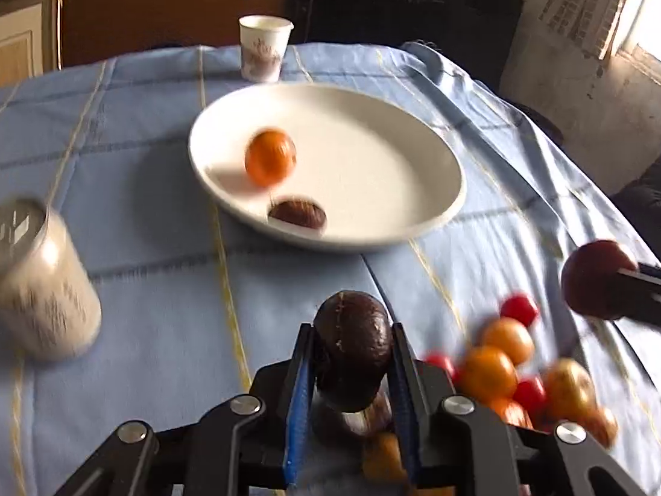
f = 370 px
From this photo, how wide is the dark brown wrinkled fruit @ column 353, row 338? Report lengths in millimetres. About 23 mm
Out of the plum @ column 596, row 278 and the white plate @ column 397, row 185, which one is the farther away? The white plate
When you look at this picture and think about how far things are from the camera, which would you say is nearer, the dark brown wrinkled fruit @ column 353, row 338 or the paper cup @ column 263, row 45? The dark brown wrinkled fruit
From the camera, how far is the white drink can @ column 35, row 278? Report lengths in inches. About 5 in
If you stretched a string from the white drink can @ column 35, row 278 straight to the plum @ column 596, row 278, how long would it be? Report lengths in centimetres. About 25 cm
